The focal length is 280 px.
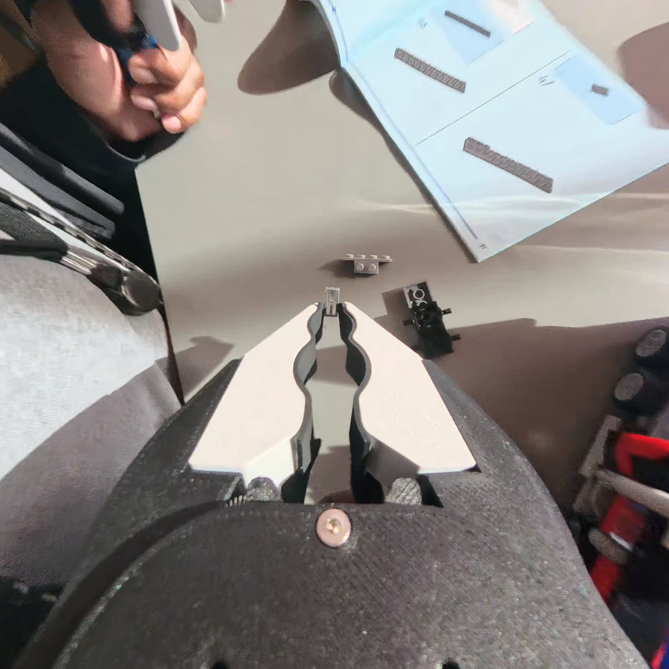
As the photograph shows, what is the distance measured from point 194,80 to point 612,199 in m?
0.300

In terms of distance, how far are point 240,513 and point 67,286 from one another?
0.619 feet

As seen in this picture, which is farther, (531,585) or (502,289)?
(502,289)

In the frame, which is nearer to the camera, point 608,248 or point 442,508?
point 442,508

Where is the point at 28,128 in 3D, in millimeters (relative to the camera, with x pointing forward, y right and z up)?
(209, -229, 154)

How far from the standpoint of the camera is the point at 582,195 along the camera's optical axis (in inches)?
6.55

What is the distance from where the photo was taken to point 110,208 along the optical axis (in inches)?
9.90

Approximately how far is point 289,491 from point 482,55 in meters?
0.321

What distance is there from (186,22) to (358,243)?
0.200 m

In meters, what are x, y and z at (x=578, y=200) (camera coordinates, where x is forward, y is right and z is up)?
(0.167, 0.145, 0.080)

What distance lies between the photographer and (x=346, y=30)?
206mm

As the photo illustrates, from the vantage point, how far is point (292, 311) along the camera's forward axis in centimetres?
19.9

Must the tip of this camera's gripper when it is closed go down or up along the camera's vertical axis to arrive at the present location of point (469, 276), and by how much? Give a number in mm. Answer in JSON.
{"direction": "up", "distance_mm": 22}

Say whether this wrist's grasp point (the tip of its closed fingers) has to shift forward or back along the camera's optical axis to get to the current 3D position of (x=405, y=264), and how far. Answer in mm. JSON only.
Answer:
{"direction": "forward", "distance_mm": 33}

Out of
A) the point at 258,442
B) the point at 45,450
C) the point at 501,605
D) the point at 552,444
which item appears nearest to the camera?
the point at 501,605

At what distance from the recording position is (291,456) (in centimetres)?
7.1

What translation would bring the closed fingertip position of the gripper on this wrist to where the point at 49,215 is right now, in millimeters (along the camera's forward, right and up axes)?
(28, -182, 62)

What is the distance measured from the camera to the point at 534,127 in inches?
7.09

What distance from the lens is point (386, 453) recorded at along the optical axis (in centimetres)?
6.8

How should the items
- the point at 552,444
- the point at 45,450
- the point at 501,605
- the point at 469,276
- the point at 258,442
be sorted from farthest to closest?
the point at 469,276 → the point at 552,444 → the point at 45,450 → the point at 258,442 → the point at 501,605

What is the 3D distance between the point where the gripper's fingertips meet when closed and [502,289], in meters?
0.104

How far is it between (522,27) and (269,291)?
0.253 m

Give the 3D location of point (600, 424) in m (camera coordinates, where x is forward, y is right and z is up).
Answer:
(0.145, 0.137, -0.046)

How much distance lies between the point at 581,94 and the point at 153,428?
0.344 m

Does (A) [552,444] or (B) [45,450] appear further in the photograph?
(A) [552,444]

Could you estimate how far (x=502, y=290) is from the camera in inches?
6.62

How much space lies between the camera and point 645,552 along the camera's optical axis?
0.318ft
